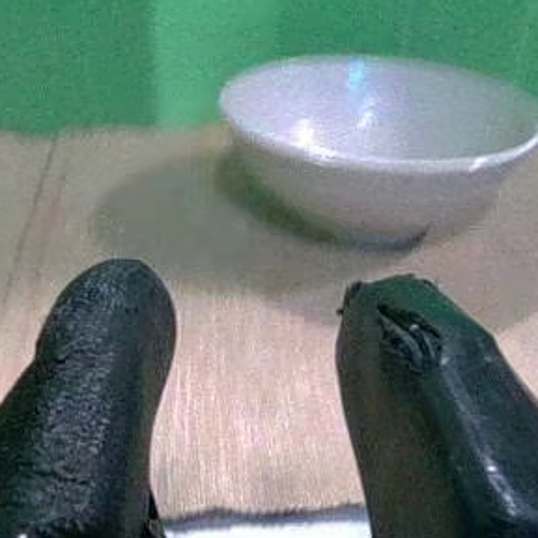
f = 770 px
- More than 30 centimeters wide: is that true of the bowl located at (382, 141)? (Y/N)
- N.
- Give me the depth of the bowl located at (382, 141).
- Approximately 17.5 inches.
